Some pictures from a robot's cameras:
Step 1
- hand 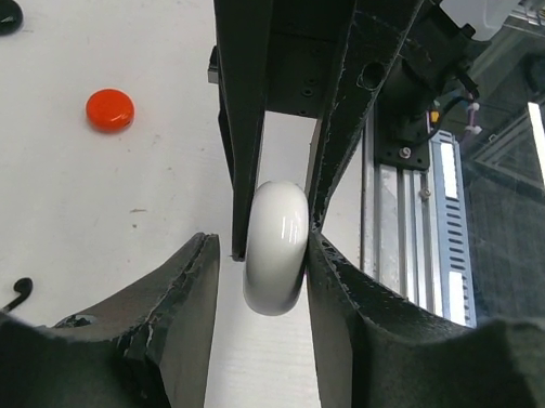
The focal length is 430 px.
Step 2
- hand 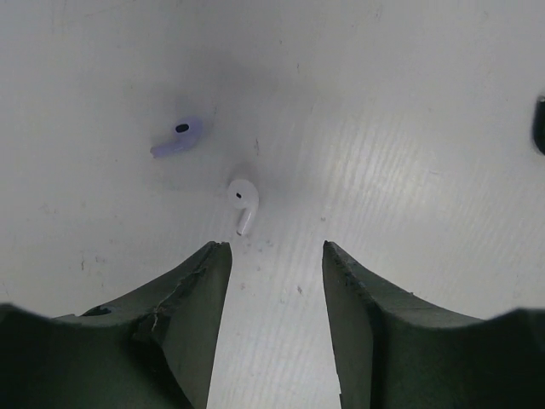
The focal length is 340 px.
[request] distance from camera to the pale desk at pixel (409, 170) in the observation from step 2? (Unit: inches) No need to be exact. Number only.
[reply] 7
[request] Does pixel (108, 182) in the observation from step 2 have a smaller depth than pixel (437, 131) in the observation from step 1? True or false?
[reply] true
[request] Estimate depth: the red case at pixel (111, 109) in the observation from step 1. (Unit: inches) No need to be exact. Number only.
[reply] 17
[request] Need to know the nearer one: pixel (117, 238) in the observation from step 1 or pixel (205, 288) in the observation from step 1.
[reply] pixel (205, 288) in the observation from step 1
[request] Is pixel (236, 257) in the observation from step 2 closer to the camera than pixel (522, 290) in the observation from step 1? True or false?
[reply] true
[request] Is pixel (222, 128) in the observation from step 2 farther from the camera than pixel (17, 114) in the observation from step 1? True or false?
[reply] false
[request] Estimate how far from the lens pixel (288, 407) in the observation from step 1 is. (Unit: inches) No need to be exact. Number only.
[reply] 15
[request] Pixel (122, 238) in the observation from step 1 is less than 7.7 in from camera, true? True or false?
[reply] false
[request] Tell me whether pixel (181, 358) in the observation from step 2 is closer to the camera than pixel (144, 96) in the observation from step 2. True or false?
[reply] true
